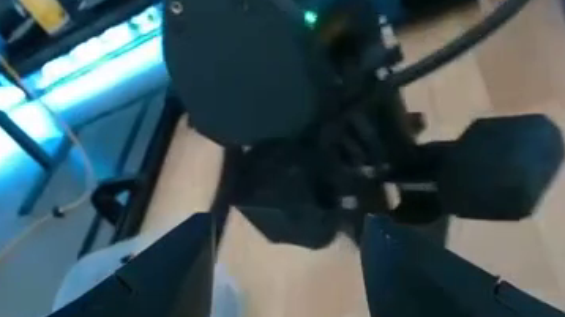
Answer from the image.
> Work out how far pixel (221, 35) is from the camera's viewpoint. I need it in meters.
About 0.188 meters
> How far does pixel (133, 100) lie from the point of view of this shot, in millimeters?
About 3118 millimeters
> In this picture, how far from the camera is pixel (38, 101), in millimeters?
About 3410 millimeters
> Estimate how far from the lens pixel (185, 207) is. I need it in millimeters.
About 560 millimeters
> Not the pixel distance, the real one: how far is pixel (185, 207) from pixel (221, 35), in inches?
About 15.6 inches
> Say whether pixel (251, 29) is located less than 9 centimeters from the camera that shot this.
No
